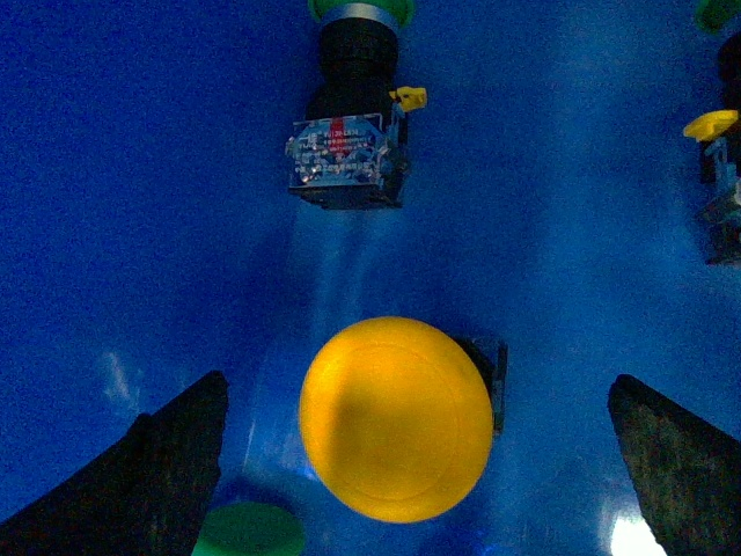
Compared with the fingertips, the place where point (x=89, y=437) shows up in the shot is lower.
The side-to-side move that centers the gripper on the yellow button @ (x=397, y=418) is 0.004 m left.
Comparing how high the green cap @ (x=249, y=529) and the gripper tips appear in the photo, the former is lower.
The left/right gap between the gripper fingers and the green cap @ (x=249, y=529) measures 0.049 m left.
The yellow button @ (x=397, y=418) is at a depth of 0.088 m.
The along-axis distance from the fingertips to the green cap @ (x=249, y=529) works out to 0.013 m.
